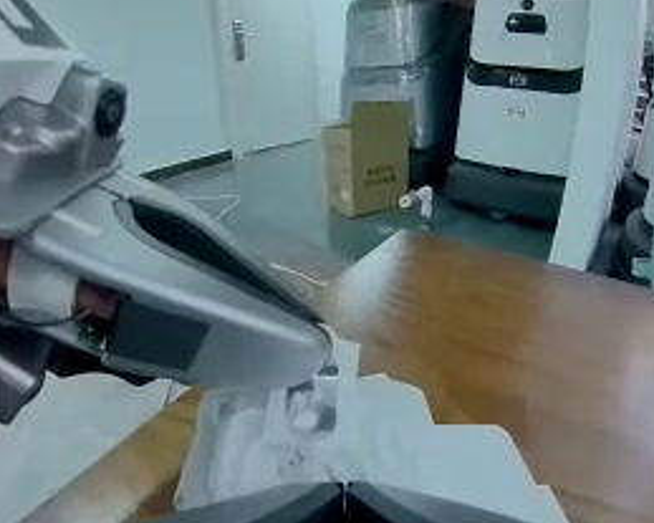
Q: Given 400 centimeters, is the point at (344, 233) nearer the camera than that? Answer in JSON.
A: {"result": true}
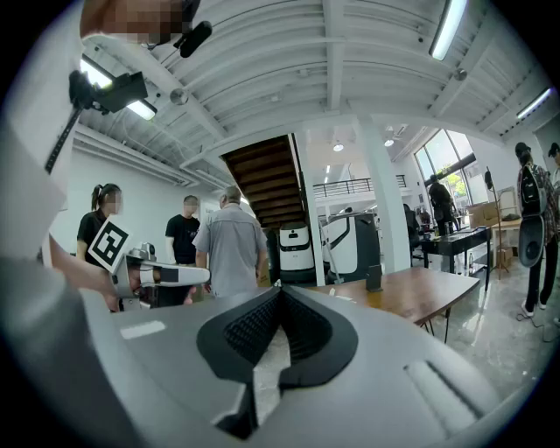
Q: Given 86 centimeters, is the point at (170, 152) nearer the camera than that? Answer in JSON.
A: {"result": false}
